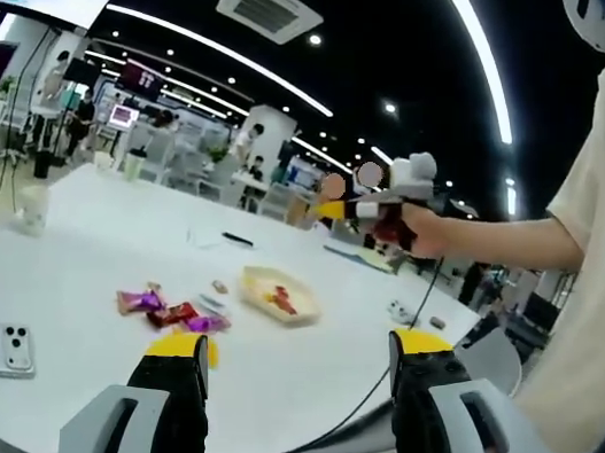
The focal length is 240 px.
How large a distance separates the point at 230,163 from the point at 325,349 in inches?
104.03

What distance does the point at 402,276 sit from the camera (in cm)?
154.2

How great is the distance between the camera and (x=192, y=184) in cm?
247.5

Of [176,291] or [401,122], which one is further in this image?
[401,122]

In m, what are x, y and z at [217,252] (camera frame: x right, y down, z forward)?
(-0.240, 0.076, 0.659)

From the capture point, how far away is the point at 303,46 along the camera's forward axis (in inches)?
107.89

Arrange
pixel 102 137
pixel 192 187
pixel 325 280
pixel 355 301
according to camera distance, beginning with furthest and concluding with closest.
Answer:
pixel 102 137, pixel 192 187, pixel 325 280, pixel 355 301

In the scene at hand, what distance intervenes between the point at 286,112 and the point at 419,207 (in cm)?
547.2

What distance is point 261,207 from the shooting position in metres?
3.14

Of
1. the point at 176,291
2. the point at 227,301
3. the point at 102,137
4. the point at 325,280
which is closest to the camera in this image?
the point at 176,291

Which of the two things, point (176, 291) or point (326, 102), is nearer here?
point (176, 291)

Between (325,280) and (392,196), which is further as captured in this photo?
(325,280)

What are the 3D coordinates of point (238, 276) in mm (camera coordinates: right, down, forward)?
(-159, 126, 585)

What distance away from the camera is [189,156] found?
2619 mm

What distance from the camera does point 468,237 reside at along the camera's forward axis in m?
0.29

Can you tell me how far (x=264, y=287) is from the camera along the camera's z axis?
58.3 cm

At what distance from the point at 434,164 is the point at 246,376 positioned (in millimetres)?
421

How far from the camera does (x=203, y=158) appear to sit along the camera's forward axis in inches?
107.77

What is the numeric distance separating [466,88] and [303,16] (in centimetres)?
205.8

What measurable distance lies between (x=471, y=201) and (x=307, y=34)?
4.94 metres

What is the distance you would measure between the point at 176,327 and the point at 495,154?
14.841 feet

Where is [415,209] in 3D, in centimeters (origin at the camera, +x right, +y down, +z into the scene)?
(16.4, -2.4, 32.8)

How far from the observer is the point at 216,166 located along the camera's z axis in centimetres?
271.8
